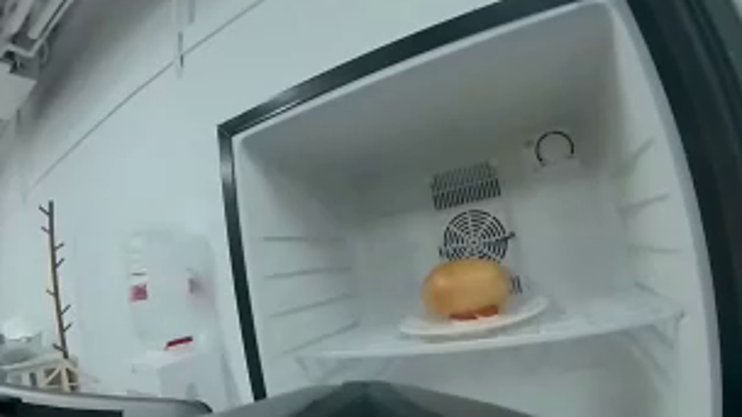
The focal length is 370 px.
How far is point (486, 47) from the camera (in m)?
0.27
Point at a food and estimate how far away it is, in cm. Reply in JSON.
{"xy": [469, 286], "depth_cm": 35.3}
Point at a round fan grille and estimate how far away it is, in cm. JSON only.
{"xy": [474, 235], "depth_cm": 45.5}
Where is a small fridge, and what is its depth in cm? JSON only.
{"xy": [699, 142], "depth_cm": 18.2}
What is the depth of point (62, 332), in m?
1.70
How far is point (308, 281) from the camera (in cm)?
42.0
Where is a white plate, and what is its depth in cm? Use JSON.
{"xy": [433, 330], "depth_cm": 33.8}
